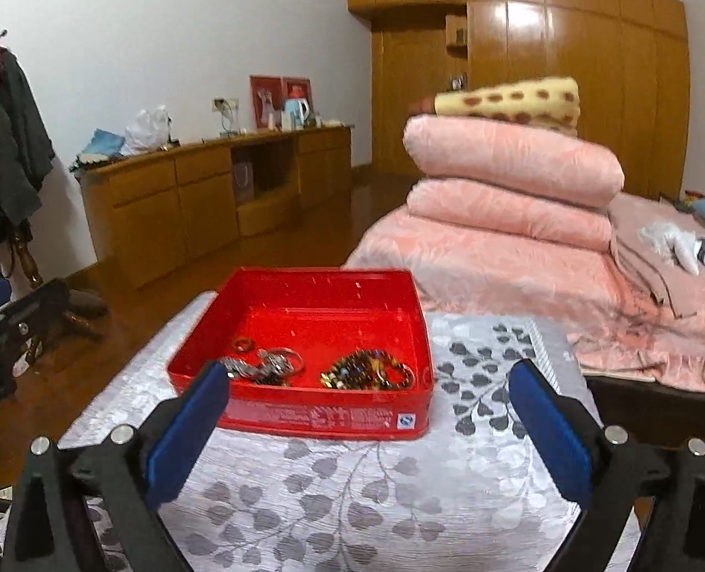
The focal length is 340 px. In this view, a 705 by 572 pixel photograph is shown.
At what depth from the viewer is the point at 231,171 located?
5.823ft

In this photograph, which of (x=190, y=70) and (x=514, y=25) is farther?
(x=514, y=25)

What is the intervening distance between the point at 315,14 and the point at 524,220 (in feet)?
9.795

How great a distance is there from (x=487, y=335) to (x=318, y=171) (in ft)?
7.496

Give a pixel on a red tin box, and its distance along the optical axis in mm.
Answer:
(313, 278), 468 mm

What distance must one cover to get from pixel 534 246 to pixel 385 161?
3.384m

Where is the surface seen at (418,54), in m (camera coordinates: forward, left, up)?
(3.109, -0.708, 2.576)

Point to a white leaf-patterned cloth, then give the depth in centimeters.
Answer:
[341,506], 23.4 centimeters

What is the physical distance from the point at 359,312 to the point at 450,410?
0.684 feet

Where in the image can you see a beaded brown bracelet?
(369,375)

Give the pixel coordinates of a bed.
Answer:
[535, 267]

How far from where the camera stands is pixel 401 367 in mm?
378

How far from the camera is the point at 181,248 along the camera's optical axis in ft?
5.258

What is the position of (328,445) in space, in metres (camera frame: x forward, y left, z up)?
(0.290, 0.024, -0.147)

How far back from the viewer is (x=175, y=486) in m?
0.070

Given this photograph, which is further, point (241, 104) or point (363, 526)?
point (241, 104)

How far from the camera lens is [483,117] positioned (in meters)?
0.828

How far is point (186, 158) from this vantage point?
58.42 inches

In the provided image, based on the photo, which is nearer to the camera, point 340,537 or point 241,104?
point 340,537

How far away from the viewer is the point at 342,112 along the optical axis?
3269 mm

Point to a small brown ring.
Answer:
[242, 345]

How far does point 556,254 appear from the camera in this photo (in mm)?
780
